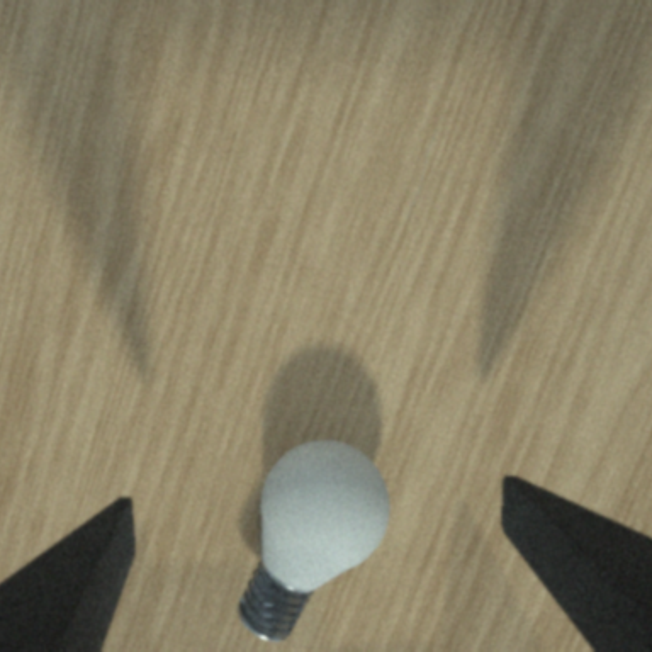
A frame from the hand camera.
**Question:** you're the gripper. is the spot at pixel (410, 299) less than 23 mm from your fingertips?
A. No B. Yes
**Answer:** A

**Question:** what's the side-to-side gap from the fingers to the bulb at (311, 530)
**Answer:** 2 mm left.

